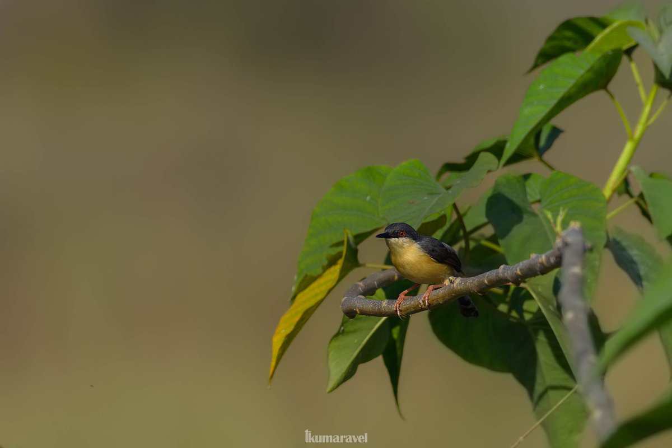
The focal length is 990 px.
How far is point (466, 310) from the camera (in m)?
0.72
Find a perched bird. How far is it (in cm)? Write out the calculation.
Location: (424, 262)
Endpoints: (387, 226), (476, 316)
Span in pixels = sqrt((476 - 387)^2 + (316 - 226)^2) = 127 px
Real span ≈ 9.4 cm
Distance from the camera = focal length * real span / span in pixels = 990 * 9.4 / 127 = 73.3 cm
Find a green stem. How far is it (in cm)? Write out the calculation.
Location: (630, 145)
Endpoints: (606, 197), (657, 85)
Span in pixels = sqrt((657 - 606)^2 + (197 - 85)^2) = 123 px
Real span ≈ 8.9 cm
Distance from the camera = focal length * real span / span in pixels = 990 * 8.9 / 123 = 71.6 cm
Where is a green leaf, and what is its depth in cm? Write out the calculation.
Location: (540, 233)
Endpoints: (537, 181), (570, 358)
Span in pixels = sqrt((570 - 537)^2 + (358 - 181)^2) = 180 px
Real span ≈ 11.9 cm
Distance from the camera = focal length * real span / span in pixels = 990 * 11.9 / 180 = 65.5 cm
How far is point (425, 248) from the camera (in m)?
0.74
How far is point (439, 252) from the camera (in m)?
0.74
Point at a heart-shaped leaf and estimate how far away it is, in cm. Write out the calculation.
Location: (311, 301)
Endpoints: (268, 381), (354, 243)
Span in pixels = sqrt((354 - 268)^2 + (381 - 243)^2) = 163 px
Real span ≈ 10.9 cm
Distance from the camera = focal length * real span / span in pixels = 990 * 10.9 / 163 = 66.2 cm
